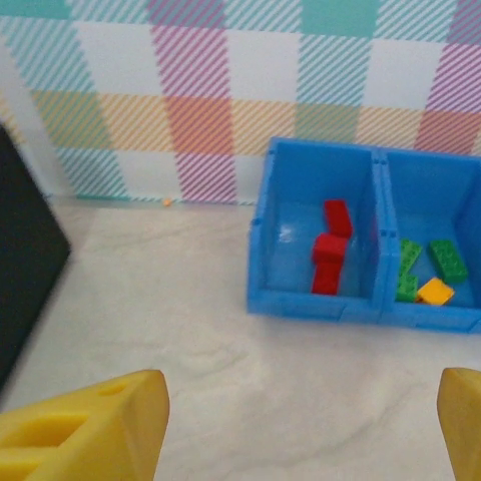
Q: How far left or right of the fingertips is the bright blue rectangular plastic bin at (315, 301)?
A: 18 mm to the right.
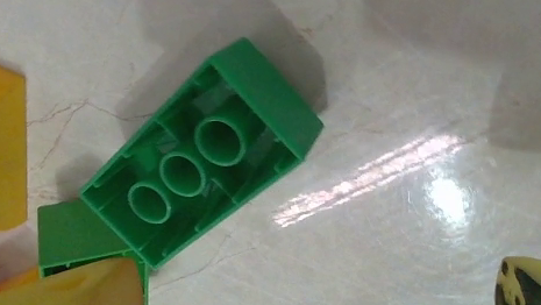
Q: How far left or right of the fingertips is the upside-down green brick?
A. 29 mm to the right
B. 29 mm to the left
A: B
